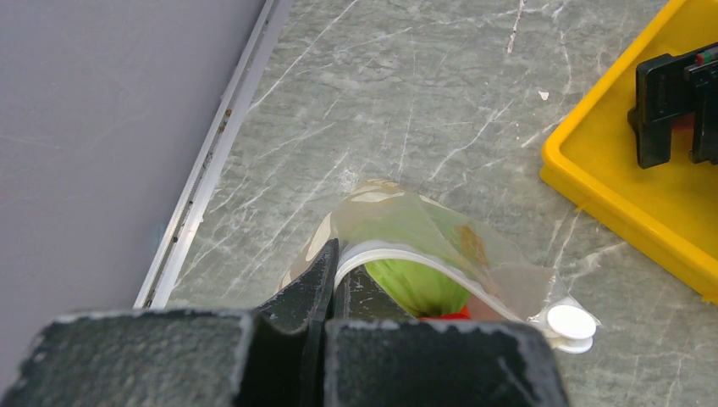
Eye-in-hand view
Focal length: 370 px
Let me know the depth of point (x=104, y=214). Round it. roughly 35 centimetres
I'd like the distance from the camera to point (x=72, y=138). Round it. roughly 30 centimetres
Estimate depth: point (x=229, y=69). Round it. roughly 47 centimetres
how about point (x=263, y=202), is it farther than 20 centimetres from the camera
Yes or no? yes
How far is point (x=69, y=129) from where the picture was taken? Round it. roughly 30 centimetres
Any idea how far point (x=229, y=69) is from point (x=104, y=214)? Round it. roughly 24 centimetres
